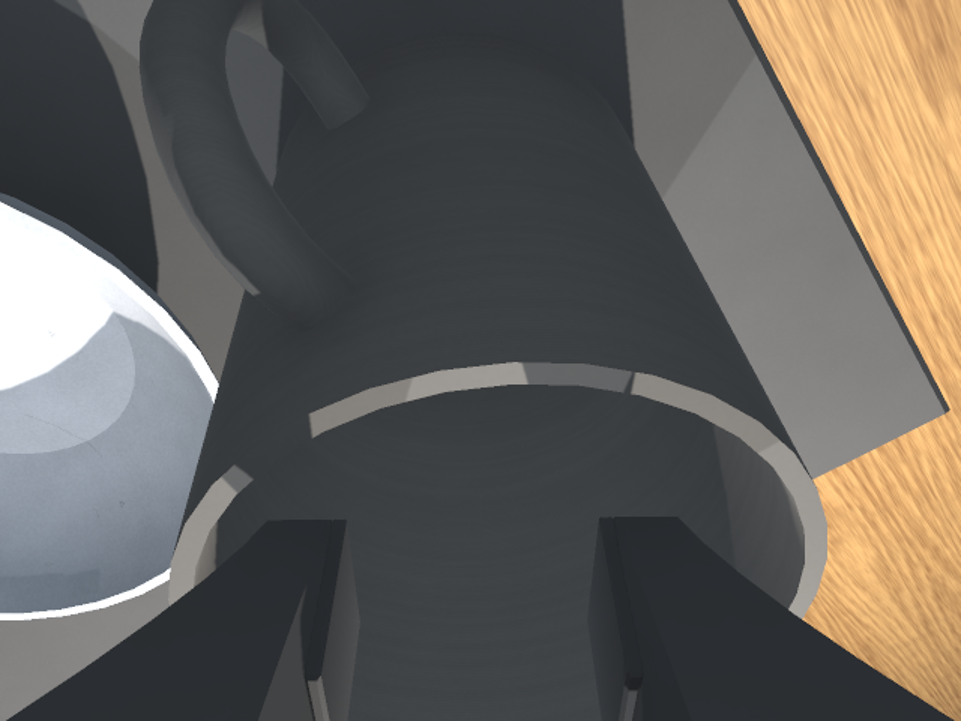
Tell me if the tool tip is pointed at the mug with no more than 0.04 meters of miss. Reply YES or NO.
YES

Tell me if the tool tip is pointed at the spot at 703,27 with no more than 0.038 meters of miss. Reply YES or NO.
NO

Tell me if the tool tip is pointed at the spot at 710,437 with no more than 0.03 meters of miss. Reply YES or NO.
NO

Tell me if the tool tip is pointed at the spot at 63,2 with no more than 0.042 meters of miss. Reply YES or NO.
NO

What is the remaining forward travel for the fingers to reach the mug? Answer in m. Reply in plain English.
0.021 meters along the approach axis.

